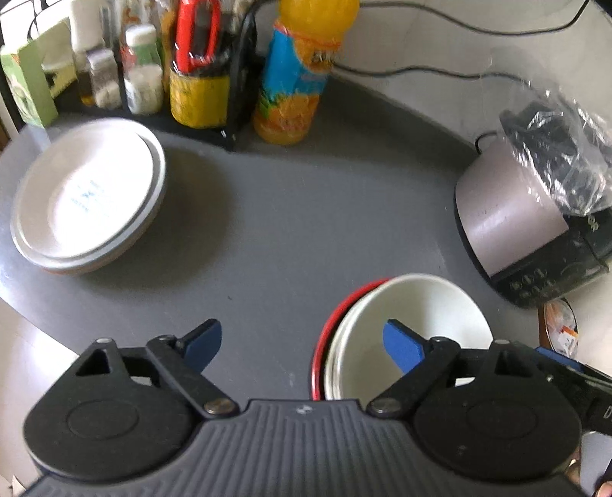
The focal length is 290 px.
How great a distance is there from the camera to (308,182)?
1.171ft

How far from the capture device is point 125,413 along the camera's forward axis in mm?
48

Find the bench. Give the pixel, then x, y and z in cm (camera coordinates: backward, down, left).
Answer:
(290, 213), at (-33.0, -4.8, 1.6)

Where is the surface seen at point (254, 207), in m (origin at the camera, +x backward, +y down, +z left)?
(-0.321, -0.056, 0.058)

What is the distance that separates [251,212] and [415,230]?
22.4 centimetres

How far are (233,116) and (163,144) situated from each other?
0.112 metres

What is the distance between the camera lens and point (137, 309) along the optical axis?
24.0cm

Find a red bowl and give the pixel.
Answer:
[325, 332]

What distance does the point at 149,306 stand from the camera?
0.245 metres

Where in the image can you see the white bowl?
[409,317]

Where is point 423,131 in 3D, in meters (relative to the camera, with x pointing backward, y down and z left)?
(-0.452, -0.226, -0.218)

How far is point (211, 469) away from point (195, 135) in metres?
0.371

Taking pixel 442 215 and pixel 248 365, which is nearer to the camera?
pixel 248 365

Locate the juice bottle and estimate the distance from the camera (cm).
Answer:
(294, 80), 27.1 cm

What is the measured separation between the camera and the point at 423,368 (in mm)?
76

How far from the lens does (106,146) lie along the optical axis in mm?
271

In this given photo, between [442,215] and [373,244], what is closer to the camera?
[373,244]

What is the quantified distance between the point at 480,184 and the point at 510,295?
16.4 cm

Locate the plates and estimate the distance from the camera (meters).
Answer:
[88,190], 0.255 meters

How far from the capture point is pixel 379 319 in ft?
0.685

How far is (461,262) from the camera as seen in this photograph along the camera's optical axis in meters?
0.376

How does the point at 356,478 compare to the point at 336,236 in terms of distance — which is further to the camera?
the point at 336,236
